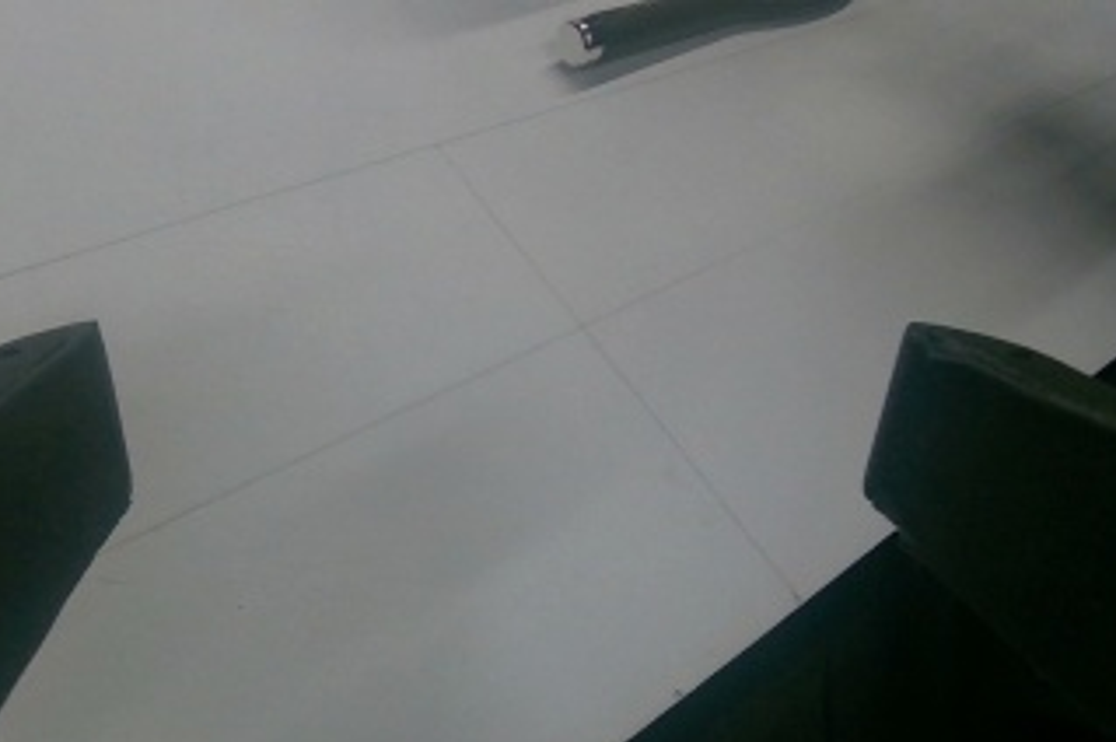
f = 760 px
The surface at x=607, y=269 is 0.0 centimeters above the work surface.
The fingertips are 10.6 centimeters off the work surface.
